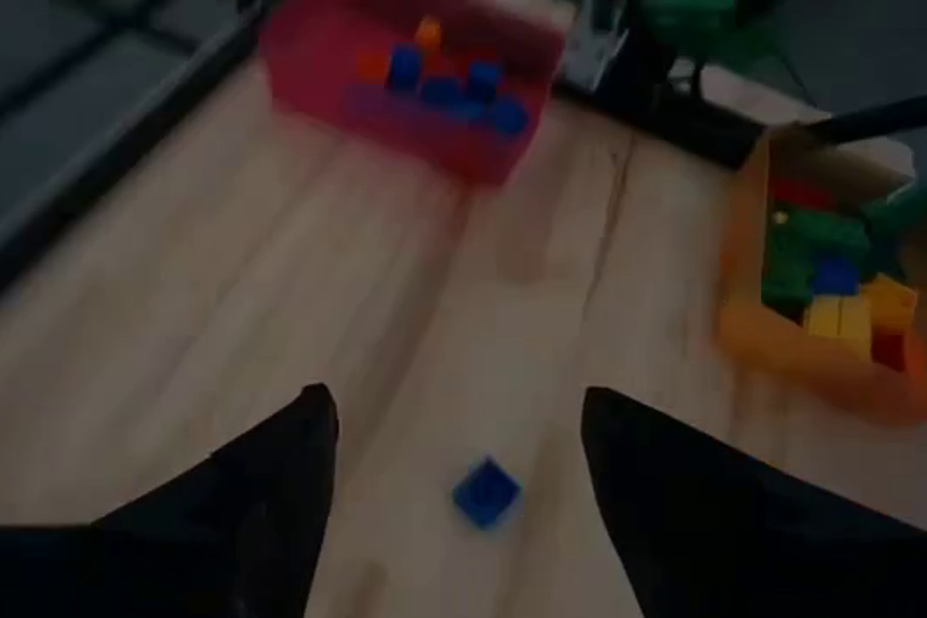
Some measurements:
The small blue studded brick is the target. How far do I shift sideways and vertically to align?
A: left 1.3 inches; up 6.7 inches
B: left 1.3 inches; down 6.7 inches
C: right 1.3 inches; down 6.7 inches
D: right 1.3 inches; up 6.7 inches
C: right 1.3 inches; down 6.7 inches

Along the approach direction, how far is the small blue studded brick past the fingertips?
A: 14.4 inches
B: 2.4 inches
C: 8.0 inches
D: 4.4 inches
C: 8.0 inches

